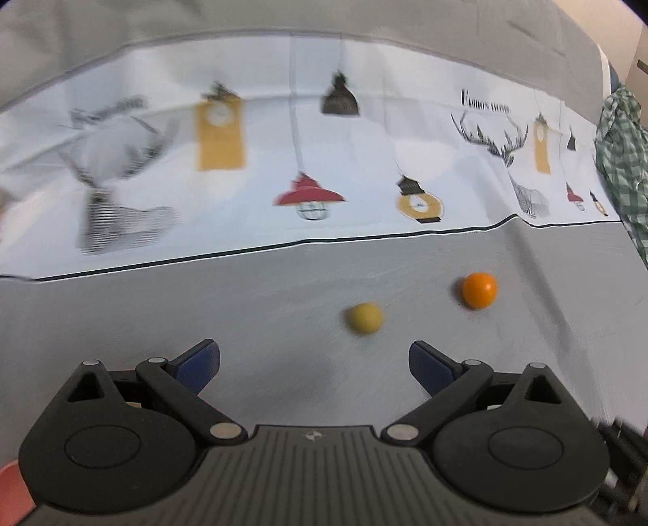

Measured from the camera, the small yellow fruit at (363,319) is 9.7 inches away.
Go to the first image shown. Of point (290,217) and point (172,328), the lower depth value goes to point (172,328).
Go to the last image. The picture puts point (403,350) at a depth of 9.8 inches.
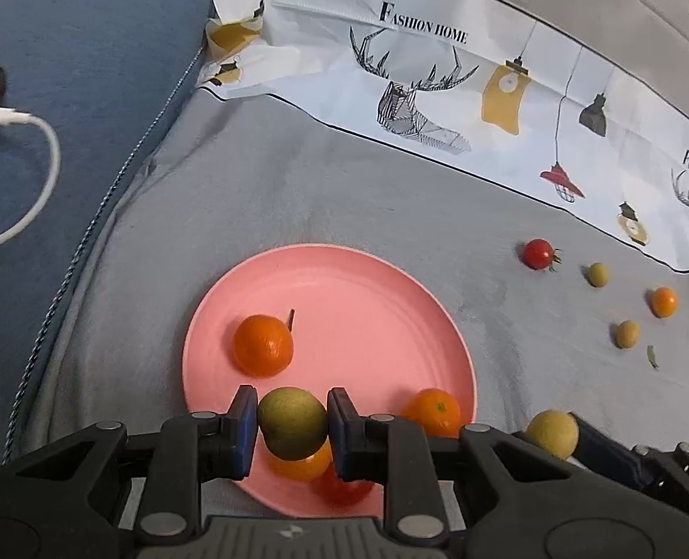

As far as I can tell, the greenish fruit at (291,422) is 5.0 inches from the camera.
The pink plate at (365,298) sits 13.2 inches from the camera.
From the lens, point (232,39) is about 19.0 inches away.
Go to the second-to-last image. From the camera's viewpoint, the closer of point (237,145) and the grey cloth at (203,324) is the grey cloth at (203,324).
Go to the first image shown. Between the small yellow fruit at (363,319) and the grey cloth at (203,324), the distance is 5.3 inches.
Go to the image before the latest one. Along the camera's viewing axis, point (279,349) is 9.3 inches out.
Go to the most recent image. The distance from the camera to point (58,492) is 2.2 inches.
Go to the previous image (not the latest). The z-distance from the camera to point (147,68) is 10.0 inches.
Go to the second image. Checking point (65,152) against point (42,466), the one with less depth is point (42,466).
